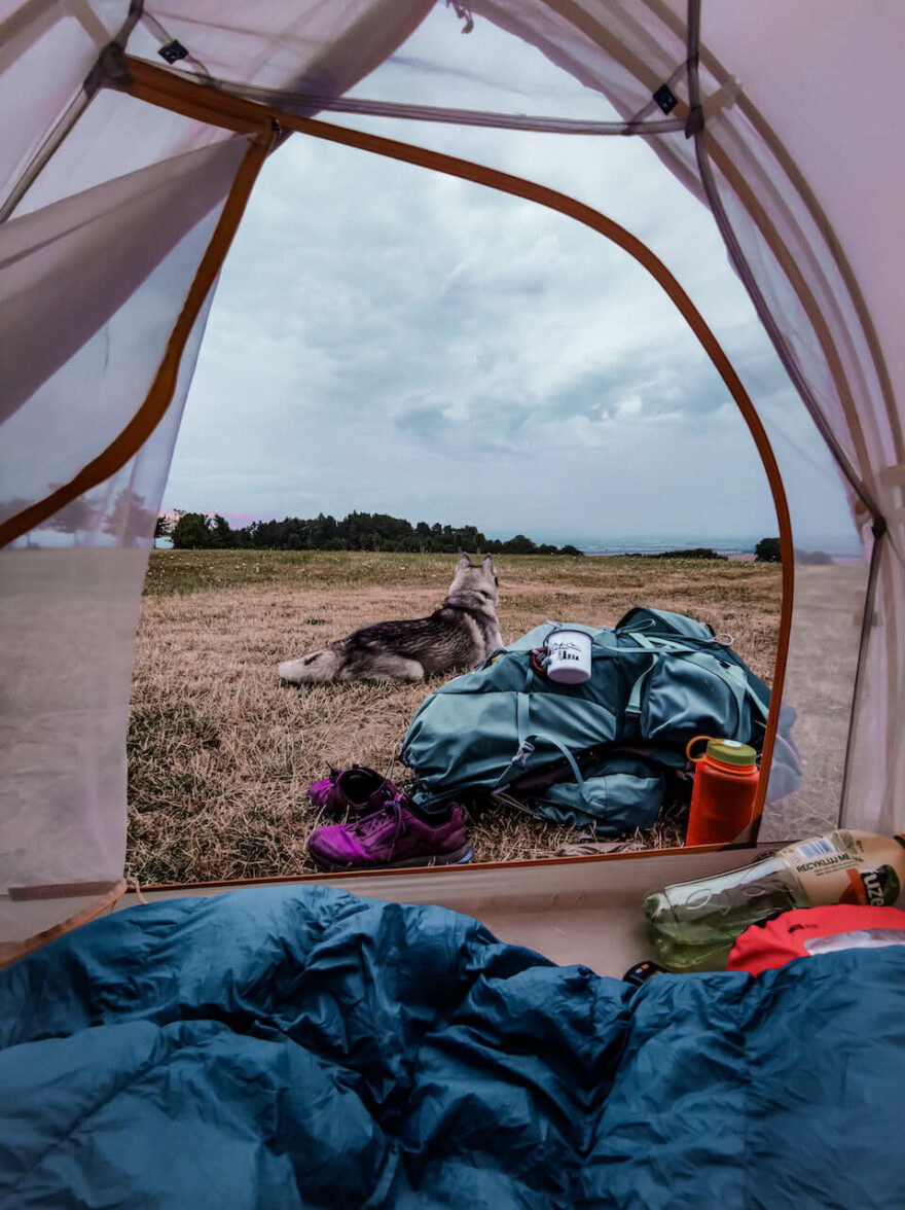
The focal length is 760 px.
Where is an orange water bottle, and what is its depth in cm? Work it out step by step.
Position in the image: (721, 790)
Edge pixels: (713, 844), (730, 740)
Size in the image = √((730 − 713)² + (844 − 740)²) = 105 px
Actual size ≈ 16.5 cm
Depth = focal length × actual size ÷ size in the image = 760 × 16.5 ÷ 105 = 119.4 cm
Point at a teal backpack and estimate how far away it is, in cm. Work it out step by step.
Position in the image: (587, 723)
Edge pixels: (405, 763), (761, 684)
Size in the image = √((761 − 405)² + (763 − 684)²) = 365 px
Actual size ≈ 66.2 cm
Depth = focal length × actual size ÷ size in the image = 760 × 66.2 ÷ 365 = 137.8 cm
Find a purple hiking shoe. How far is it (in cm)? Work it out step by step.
Position in the image: (392, 840)
Edge pixels: (309, 847), (466, 833)
Size in the image = √((466 − 309)² + (847 − 833)²) = 158 px
Actual size ≈ 24.8 cm
Depth = focal length × actual size ÷ size in the image = 760 × 24.8 ÷ 158 = 119.3 cm
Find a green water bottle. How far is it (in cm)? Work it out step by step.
Position in the image: (717, 913)
Edge pixels: (653, 942), (789, 879)
Size in the image = √((789 − 653)² + (942 − 879)²) = 150 px
Actual size ≈ 20.9 cm
Depth = focal length × actual size ÷ size in the image = 760 × 20.9 ÷ 150 = 105.9 cm
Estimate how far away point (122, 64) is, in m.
0.784
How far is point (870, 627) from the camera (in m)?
1.088
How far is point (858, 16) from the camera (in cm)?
82.4
